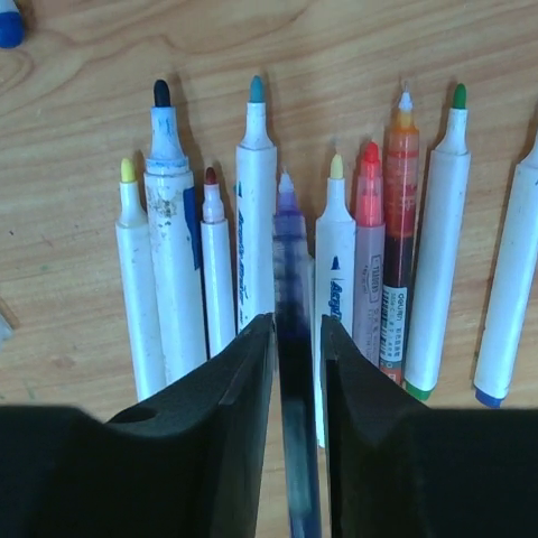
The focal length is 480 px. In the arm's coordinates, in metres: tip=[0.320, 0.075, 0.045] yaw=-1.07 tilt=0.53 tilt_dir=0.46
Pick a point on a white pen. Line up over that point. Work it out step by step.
White pen: at (170, 184)
Going straight down, the gripper lands at: (297, 329)
Error right in the picture ≈ -0.037 m
Error up in the picture ≈ 0.042 m
Picture right, in the arm's axes = (cos(yaw), sin(yaw)) = (cos(-1.07), sin(-1.07)) = (0.480, -0.877)
Picture up, in the arm's axes = (-sin(yaw), cos(yaw)) = (0.877, 0.480)
Move = error right * picture right + error up * picture up = -0.037 * (0.480, -0.877) + 0.042 * (0.877, 0.480) = (0.019, 0.053) m
New position = tip + move = (0.320, 0.075) + (0.019, 0.053) = (0.339, 0.128) m
Distance to move = sqrt(0.019^2 + 0.053^2) = 0.056 m
Already lined up (within 0.02 m)? 0.056 >= 0.02, so no
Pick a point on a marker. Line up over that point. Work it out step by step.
Marker: at (532, 179)
Going straight down, the gripper lands at: (297, 329)
Error right in the picture ≈ 0.075 m
Error up in the picture ≈ 0.043 m
Picture right, in the arm's axes = (cos(yaw), sin(yaw)) = (cos(-1.07), sin(-1.07)) = (0.480, -0.877)
Picture up, in the arm's axes = (-sin(yaw), cos(yaw)) = (0.877, 0.480)
Move = error right * picture right + error up * picture up = 0.075 * (0.480, -0.877) + 0.043 * (0.877, 0.480) = (0.074, -0.045) m
New position = tip + move = (0.320, 0.075) + (0.074, -0.045) = (0.394, 0.030) m
Distance to move = sqrt(0.074^2 + (-0.045)^2) = 0.087 m
Already lined up (within 0.02 m)? 0.087 >= 0.02, so no
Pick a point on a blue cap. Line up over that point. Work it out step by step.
Blue cap: at (1, 27)
Going straight down, the gripper lands at: (297, 329)
Error right in the picture ≈ -0.080 m
Error up in the picture ≈ 0.086 m
Picture right, in the arm's axes = (cos(yaw), sin(yaw)) = (cos(-1.07), sin(-1.07)) = (0.480, -0.877)
Picture up, in the arm's axes = (-sin(yaw), cos(yaw)) = (0.877, 0.480)
Move = error right * picture right + error up * picture up = -0.080 * (0.480, -0.877) + 0.086 * (0.877, 0.480) = (0.037, 0.111) m
New position = tip + move = (0.320, 0.075) + (0.037, 0.111) = (0.357, 0.186) m
Distance to move = sqrt(0.037^2 + 0.111^2) = 0.117 m
Already lined up (within 0.02 m)? 0.117 >= 0.02, so no
